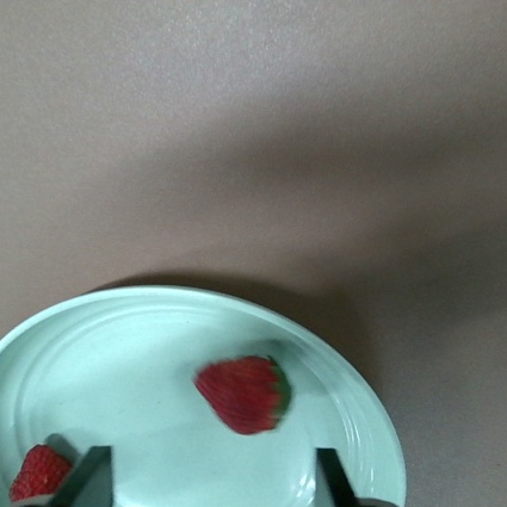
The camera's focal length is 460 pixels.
In the pointing direction, the distance still to close between the jaws and the plate located at x=12, y=370 is 4 cm.
Measured sideways from the fingers, the position of the plate located at x=12, y=370 is 9 cm left.
